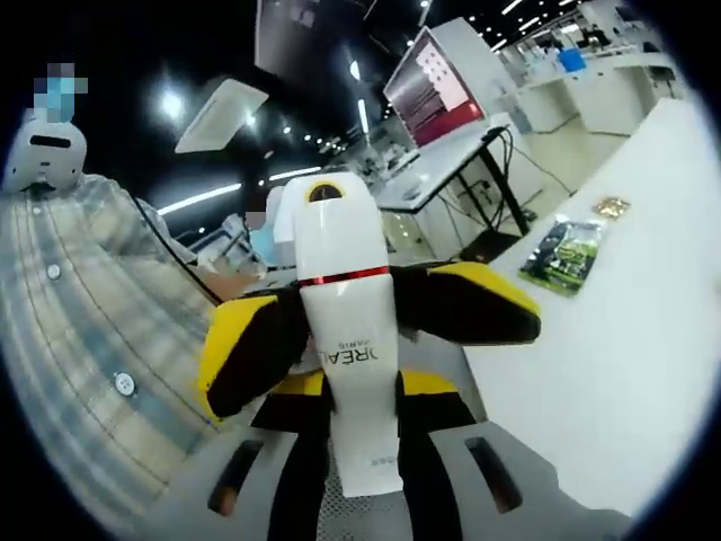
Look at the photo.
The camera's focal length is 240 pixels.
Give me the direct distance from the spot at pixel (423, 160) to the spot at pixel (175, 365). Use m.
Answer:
0.58 meters
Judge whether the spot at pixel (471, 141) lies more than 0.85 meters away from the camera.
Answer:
no
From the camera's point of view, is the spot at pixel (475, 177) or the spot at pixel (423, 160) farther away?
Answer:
the spot at pixel (475, 177)
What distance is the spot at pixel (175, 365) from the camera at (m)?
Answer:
0.11 meters
